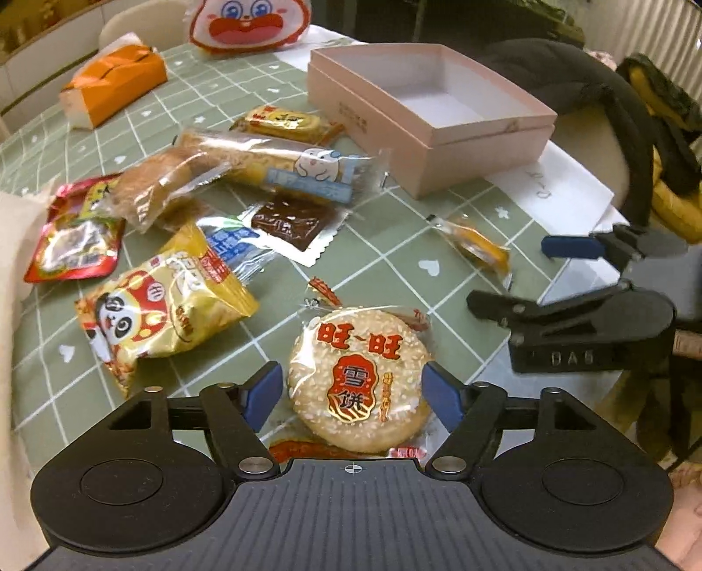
Q: Please determine whether the point at (458, 77) is closer to the camera than the point at (141, 305).
A: No.
Q: Please determine whether the point at (507, 354) is closer to the camera than the point at (212, 140).
A: Yes.
Q: Estimate how far the point at (502, 126) lies from the point at (141, 305) in the physical scene. A rough figure will do.
A: 30 centimetres.
Q: Depth reading at the point at (412, 216)? A rough figure will do.
A: 24 centimetres.
Q: Could you estimate how far the point at (470, 255) is from the camera? A rough figure will do.
A: 23 centimetres.
Q: how far away is the point at (470, 255) from the point at (412, 216)
A rough figure will do.
A: 5 centimetres.
